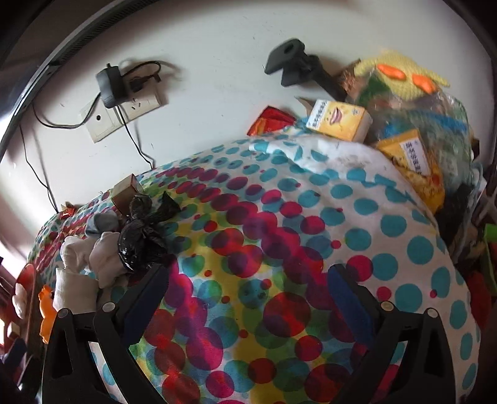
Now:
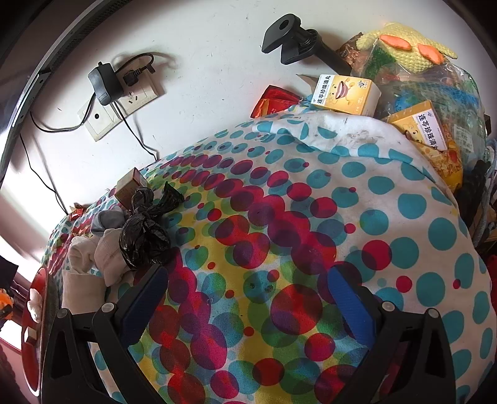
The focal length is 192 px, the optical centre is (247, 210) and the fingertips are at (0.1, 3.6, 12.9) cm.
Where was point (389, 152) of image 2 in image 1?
[375, 176]
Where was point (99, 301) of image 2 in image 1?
[92, 302]
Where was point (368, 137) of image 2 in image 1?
[357, 162]
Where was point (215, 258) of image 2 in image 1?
[211, 266]
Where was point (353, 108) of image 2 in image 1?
[345, 134]
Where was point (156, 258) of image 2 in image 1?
[153, 263]
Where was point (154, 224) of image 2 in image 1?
[153, 231]
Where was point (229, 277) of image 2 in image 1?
[225, 285]
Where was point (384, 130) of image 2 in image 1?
[372, 156]
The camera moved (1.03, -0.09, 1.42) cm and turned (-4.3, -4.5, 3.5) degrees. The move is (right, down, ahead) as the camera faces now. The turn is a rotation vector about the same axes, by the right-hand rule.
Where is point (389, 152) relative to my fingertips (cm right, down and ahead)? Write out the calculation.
In image 1: (375, 176)
Lens distortion: too large to triangulate
Depth ≈ 13.6 cm
Right of the camera ≈ 13.2 cm
Down from the camera ≈ -5.5 cm
From the fingertips = (right, down, depth) − fingertips = (13.2, -5.5, 13.6) − (0.1, 3.6, 12.9) = (13.1, -9.1, 0.7) cm
Would the fingertips close on that exact spot? no
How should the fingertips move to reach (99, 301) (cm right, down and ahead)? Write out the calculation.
In image 1: (92, 302)
Lens distortion: noticeable, but triangulation still works here
Corrected for the turn = (92, 302) rotated by (4.3, 4.5, -3.5) degrees = (125, 288)
Disparity in x = 125 − 99 = 26 px
Pixels from centre = 125 − 247 = -122 px
Depth = (focal length × move right − pixels from centre × move ahead) ÷ disparity = (192 × 1.03 − (-122) × 1.42) ÷ 26 = (197.76 − (-173.24)) ÷ 26 = 371 ÷ 26 = 14.3 cm
Right of the camera ≈ -16.0 cm
Down from the camera ≈ 9.7 cm
From the fingertips = (right, down, depth) − fingertips = (-16.0, 9.7, 14.3) − (0.1, 3.6, 12.9) = (-16.1, 6.1, 1.4) cm
Would the fingertips close on that exact spot? no
